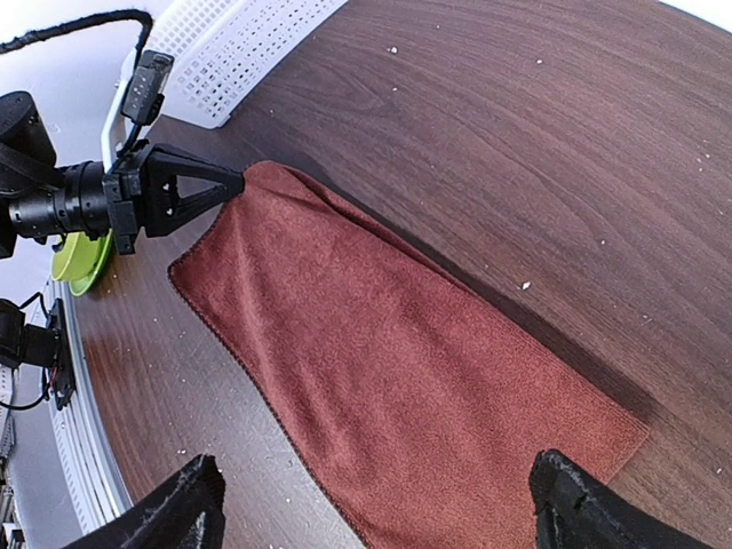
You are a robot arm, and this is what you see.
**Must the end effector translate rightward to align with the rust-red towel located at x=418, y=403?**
yes

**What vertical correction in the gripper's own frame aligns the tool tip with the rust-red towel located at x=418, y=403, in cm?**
Go 6.2cm down.

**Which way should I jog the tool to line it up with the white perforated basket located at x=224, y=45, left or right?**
Hmm, left.

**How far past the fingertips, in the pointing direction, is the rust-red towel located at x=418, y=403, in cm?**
Approximately 9.7cm.

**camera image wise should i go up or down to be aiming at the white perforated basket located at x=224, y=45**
The gripper should go up.

